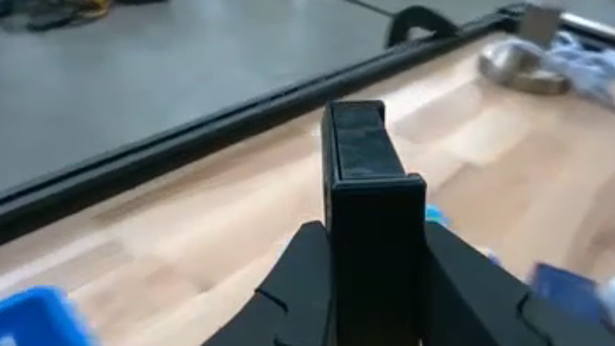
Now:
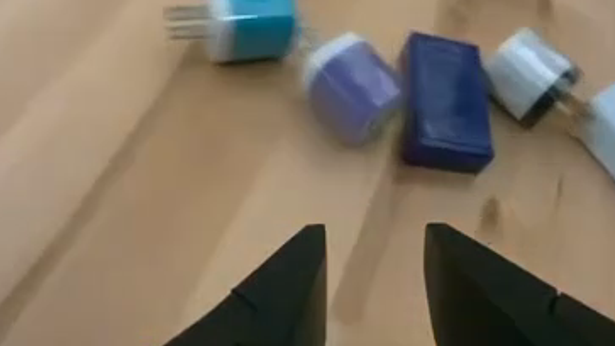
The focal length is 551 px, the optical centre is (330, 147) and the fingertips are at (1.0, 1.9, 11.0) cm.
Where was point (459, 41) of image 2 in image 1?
[581, 276]
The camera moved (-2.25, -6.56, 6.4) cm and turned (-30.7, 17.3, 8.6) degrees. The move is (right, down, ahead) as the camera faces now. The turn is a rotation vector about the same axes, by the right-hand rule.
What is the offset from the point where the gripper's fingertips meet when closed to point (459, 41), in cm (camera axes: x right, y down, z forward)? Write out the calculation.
Same point in image 1: (581, 276)
Lens distortion: small
Without the rotation = (581, 276) rotated by (30.7, -17.3, -8.6) degrees = (395, -52)
Parallax in y = -52 - 41 = -93 px
Pixels from centre = -52 - 147 = -199 px
Depth = (focal length × move down - pixels from centre × move ahead) / parallax = (551 × (-6.56) - (-199) × 6.4) / (-93) = (-3614.56 - (-1273.6)) / (-93) = -2340.96 / (-93) = 25.2 cm
Right of the camera = (x - centre x) × depth / focal length = (459 - 330) × 25.2 / 551 = 5.9 cm
Down from the camera = (y - centre y) × depth / focal length = (41 - 147) × 25.2 / 551 = -4.8 cm
Offset = (right, down, depth) - fingertips = (5.9, -4.8, 25.2) - (1.0, 1.9, 11.0) = (4.9, -6.7, 14.2) cm
Between the fingers? no
